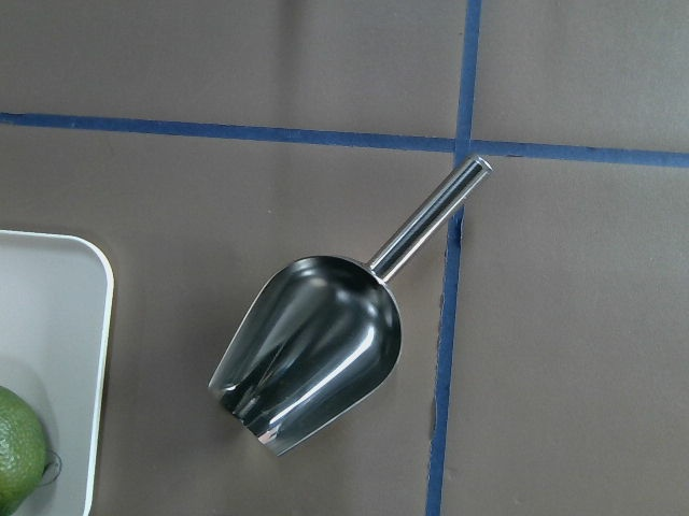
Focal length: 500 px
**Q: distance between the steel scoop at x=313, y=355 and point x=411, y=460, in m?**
~0.107 meters

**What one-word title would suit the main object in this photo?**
Scoop

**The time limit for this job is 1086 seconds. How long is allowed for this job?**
The job is allowed 1086 seconds.

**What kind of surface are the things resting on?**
They are on a flat, grey-brown surface divided by lines of blue tape.

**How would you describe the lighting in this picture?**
Dim but clear enough

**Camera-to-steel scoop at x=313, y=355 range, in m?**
~0.330 meters

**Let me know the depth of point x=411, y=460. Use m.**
~0.352 meters

